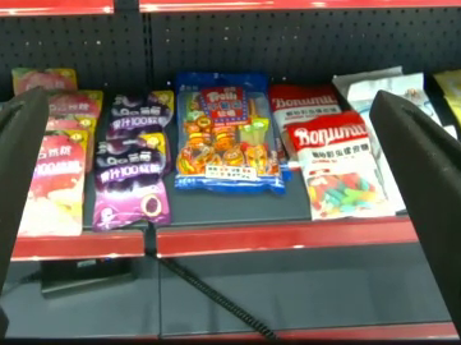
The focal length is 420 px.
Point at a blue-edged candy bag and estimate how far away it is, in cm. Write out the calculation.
Position in the image: (227, 155)
Edge pixels: (180, 132), (274, 133)
Apparent size = sqrt((274 - 180)**2 + (133 - 132)**2) = 94 px
Physical size ~ 15.0 cm
Depth = focal length * physical size / apparent size = 420 * 15.0 / 94 = 67.0 cm
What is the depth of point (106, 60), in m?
0.728
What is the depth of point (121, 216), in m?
0.581
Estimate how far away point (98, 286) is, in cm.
90.2
